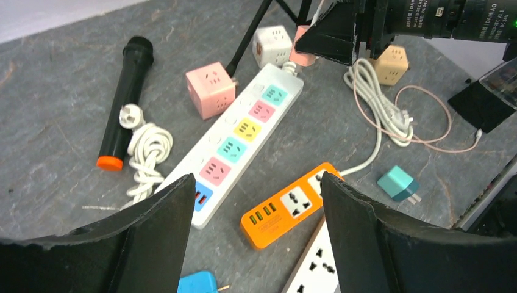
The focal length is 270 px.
1. which is further from the gripper's fingertips, the white plug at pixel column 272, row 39 or the pink socket cube at pixel column 210, row 85? give the object's name.
The white plug
2. Ignoring left and right, is the pink socket cube at pixel column 210, row 85 up or down from the orange power strip in the picture?
Up
3. So in this frame, is the orange power strip off to the right or the left of the gripper?
Right
